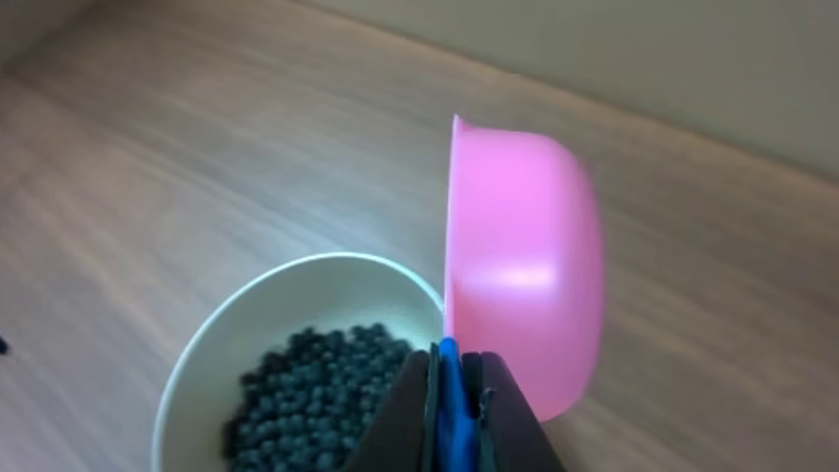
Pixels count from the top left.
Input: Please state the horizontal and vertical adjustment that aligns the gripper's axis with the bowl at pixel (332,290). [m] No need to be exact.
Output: Go 0.08 meters left and 0.15 meters down.
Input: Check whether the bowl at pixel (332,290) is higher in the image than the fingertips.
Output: Yes.
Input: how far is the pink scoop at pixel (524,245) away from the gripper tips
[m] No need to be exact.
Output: roughly 0.04 meters
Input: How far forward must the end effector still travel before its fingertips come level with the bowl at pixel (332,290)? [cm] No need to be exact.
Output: Estimated 23 centimeters.
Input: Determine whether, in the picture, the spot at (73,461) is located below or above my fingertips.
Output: The spot at (73,461) appears below the fingertips in the picture.
